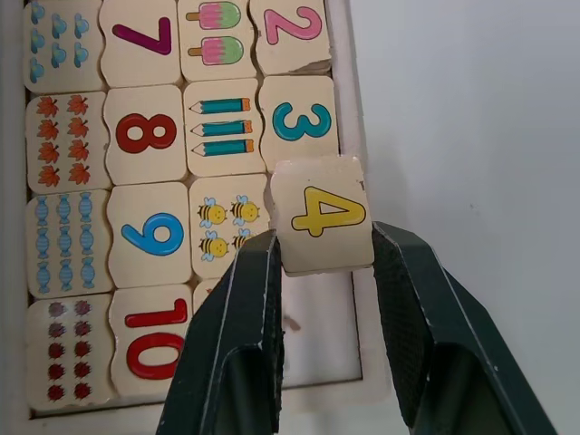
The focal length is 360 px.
How far from the surface at (x=344, y=176) is the surface at (x=14, y=127)?
A) 48.3 centimetres
B) 11.9 centimetres
C) 23.9 centimetres
D) 5.9 centimetres
B)
The surface at (x=462, y=290) is how far from the camera?
A) 3.4 centimetres
B) 6.8 centimetres
B)
Which has the larger distance to the camera, the surface at (x=438, y=106) or the surface at (x=36, y=249)?
A) the surface at (x=438, y=106)
B) the surface at (x=36, y=249)
A)
Estimate, in the real 3D scene, the distance from the surface at (x=462, y=290) to the surface at (x=438, y=106).
A) 9.5 centimetres
B) 28.1 centimetres
C) 16.4 centimetres
A)
Relative to the camera, is the surface at (x=132, y=176) nearer than the surface at (x=344, y=176)?
A) No
B) Yes
A)
